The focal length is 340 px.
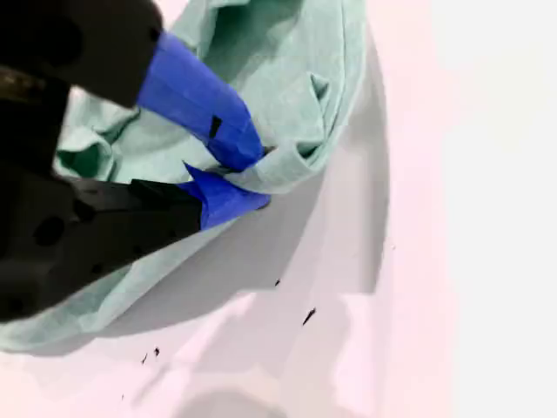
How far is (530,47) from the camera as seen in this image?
11.0 cm

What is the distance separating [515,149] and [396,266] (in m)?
0.05

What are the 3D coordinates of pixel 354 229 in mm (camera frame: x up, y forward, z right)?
(-6, 126, 27)

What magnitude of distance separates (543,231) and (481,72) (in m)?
0.06

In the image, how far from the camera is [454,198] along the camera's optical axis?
0.11 metres

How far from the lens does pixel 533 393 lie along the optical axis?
0.10m

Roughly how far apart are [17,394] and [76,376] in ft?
0.18

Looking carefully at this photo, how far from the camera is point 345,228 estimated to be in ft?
0.42

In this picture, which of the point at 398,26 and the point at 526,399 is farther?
the point at 398,26

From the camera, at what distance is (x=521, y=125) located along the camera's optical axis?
0.11m

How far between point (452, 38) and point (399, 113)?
32mm

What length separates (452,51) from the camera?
0.399 feet

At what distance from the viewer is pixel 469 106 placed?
116 mm

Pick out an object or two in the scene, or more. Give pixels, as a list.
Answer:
- tshirt (287, 70)

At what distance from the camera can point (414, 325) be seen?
0.11m

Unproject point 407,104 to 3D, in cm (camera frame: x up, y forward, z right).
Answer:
(4.1, 12.6, 4.7)

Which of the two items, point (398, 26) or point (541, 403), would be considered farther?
point (398, 26)
